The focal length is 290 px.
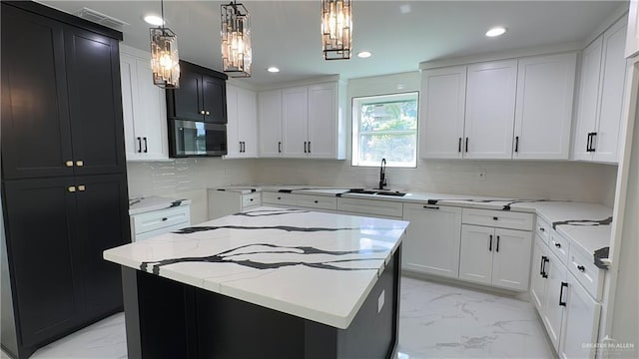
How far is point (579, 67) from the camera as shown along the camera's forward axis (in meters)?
2.60

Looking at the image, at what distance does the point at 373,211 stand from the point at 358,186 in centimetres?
84

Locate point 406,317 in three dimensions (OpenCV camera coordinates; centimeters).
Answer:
(76, 121, 250)

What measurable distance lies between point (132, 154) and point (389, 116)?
308 cm

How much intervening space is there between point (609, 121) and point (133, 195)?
431 cm

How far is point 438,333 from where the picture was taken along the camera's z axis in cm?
228

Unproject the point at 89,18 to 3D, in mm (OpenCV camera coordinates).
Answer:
(-1728, -1211, 2150)

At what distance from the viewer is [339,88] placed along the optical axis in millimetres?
3865

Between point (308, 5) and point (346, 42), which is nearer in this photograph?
point (346, 42)

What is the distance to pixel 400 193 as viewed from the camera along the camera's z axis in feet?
11.6

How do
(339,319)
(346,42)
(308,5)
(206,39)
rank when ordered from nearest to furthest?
(339,319) → (346,42) → (308,5) → (206,39)

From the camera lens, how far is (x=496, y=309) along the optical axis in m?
2.62

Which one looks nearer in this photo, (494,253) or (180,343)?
(180,343)

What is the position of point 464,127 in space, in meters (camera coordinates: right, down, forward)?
(1.58, -0.57, 3.11)

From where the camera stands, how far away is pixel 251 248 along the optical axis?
147 cm

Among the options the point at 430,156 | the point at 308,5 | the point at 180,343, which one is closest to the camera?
the point at 180,343

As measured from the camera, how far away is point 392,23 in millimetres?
2242

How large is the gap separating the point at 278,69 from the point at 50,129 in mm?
2279

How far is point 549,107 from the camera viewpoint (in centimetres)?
273

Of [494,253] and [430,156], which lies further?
[430,156]

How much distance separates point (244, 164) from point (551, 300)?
4.14 metres

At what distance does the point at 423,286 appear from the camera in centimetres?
309

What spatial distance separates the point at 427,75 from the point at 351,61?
34.6 inches
